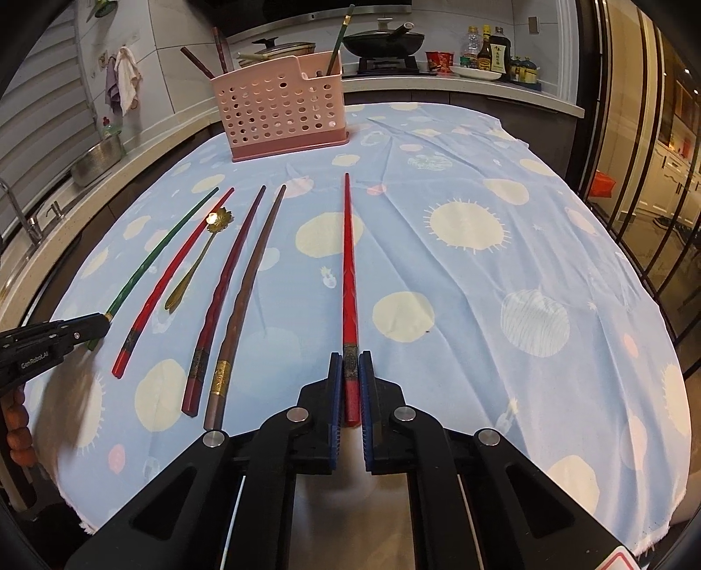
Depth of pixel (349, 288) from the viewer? ~15.7 cm
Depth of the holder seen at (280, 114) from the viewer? ~30.5 cm
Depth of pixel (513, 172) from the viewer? ~25.3 cm
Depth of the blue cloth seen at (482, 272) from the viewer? ~16.0 cm
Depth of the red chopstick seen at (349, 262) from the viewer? ~17.2 cm
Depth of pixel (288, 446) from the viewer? ~6.6 cm
